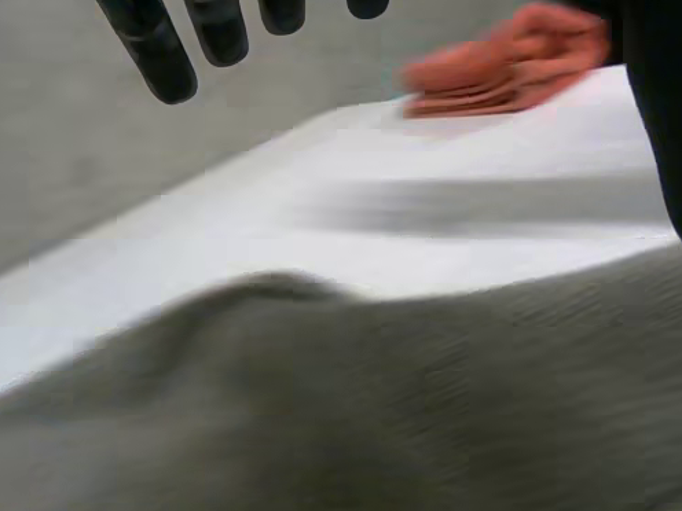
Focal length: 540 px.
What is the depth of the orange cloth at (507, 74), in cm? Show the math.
Actual size ~ 9.2 cm
Edges: (488, 37), (525, 109)
Apparent size = sqrt((525 - 488)**2 + (109 - 37)**2) = 81 px
Depth = focal length * actual size / apparent size = 540 * 9.2 / 81 = 61.3 cm
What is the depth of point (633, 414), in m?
0.186
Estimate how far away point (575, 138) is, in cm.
46.5
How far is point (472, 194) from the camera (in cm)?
41.7
